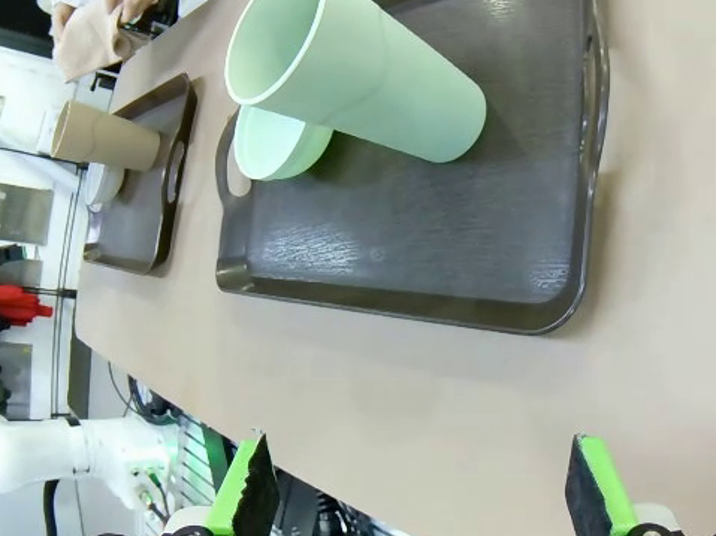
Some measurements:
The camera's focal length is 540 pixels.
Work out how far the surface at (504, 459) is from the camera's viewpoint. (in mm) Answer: 320 millimeters.
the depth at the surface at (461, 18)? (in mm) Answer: 386 millimeters.
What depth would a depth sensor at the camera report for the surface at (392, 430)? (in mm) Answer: 391 millimeters.
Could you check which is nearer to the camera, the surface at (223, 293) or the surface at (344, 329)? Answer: The surface at (344, 329).
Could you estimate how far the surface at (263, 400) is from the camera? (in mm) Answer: 511 millimeters.
